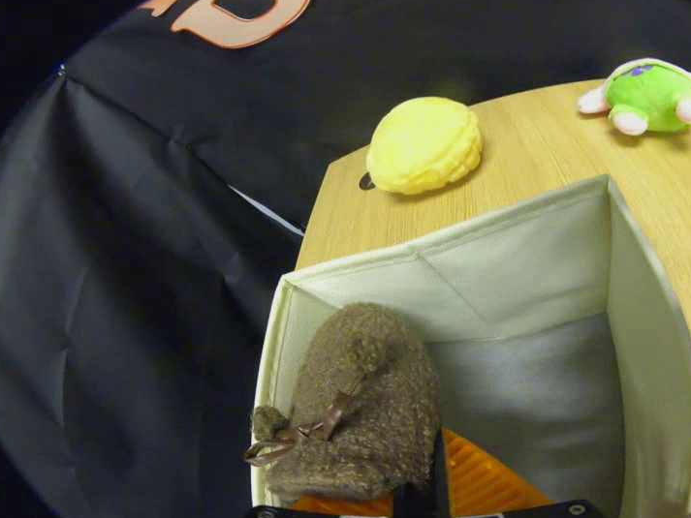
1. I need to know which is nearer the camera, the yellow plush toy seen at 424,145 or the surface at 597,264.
The surface at 597,264 is in front.
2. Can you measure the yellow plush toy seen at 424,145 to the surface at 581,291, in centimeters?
Approximately 25.5 centimeters.
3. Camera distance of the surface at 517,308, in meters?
Maybe 0.179 meters.
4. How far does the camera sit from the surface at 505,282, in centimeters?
15.4 centimeters from the camera.
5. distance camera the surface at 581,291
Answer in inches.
It's 6.1 inches away.
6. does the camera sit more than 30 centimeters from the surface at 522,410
no
